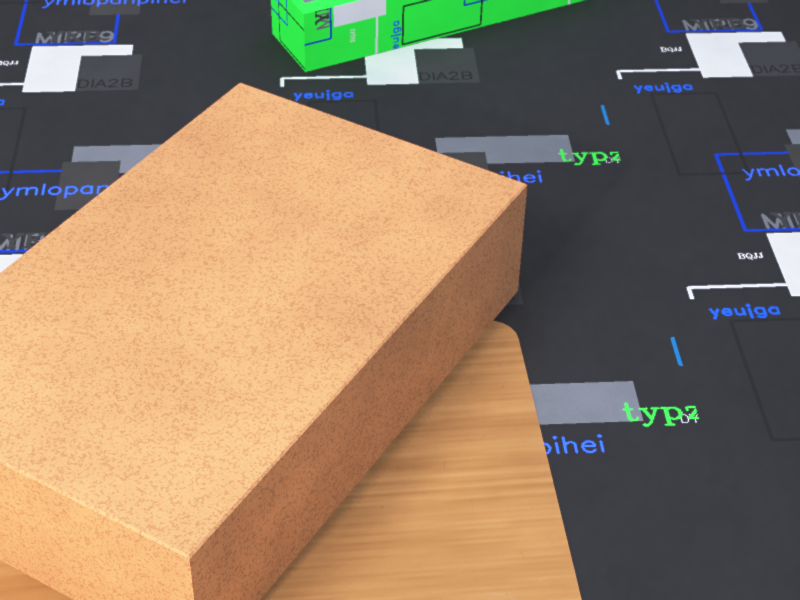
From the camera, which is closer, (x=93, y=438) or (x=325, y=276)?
(x=93, y=438)

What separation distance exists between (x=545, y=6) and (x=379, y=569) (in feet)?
1.33

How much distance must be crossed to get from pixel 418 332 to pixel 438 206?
61 millimetres

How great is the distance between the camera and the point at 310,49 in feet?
2.55

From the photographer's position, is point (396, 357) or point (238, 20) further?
point (238, 20)

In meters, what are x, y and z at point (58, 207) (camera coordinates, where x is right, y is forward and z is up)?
(-0.158, 0.694, 0.043)

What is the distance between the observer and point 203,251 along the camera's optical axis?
0.58 metres

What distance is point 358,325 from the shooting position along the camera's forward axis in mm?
547

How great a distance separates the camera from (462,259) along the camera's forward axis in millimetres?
580

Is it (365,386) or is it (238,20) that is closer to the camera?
(365,386)

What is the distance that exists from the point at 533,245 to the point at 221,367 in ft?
0.66

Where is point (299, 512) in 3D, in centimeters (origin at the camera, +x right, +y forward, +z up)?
(-3.5, 52.7, -7.5)

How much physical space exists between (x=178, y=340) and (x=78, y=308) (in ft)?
0.14

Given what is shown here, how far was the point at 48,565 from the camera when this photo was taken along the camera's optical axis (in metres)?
0.52

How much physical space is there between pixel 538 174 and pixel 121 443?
29.2cm

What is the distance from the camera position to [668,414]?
1.963 feet

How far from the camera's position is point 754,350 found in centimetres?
62.8

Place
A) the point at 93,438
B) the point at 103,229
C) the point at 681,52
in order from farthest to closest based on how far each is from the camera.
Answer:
1. the point at 681,52
2. the point at 103,229
3. the point at 93,438

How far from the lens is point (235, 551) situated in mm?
492

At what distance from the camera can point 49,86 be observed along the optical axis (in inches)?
30.34

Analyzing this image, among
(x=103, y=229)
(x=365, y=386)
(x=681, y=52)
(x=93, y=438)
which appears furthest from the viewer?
(x=681, y=52)

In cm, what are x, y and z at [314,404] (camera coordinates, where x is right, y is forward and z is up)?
(-2.9, 51.5, -3.6)

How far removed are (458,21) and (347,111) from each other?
0.10 m
